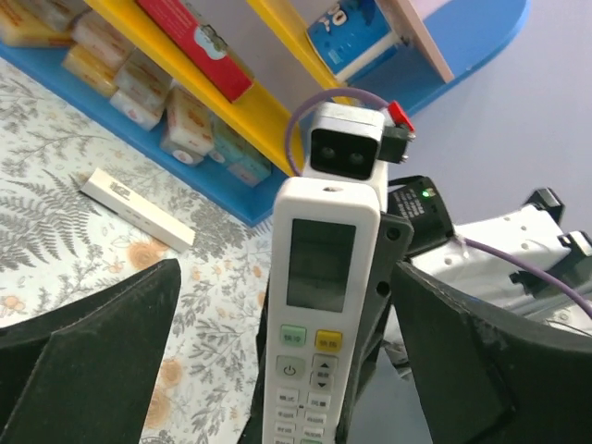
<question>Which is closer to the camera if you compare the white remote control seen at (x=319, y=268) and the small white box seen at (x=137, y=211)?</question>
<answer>The white remote control</answer>
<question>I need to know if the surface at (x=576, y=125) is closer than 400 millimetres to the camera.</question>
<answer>No</answer>
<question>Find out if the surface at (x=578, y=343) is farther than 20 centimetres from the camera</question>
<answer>No</answer>
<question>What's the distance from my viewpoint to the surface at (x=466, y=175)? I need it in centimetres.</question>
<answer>71.4 centimetres</answer>
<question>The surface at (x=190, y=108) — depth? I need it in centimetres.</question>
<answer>58.7 centimetres</answer>
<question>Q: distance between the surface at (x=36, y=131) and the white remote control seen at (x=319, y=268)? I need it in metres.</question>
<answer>0.445 metres</answer>
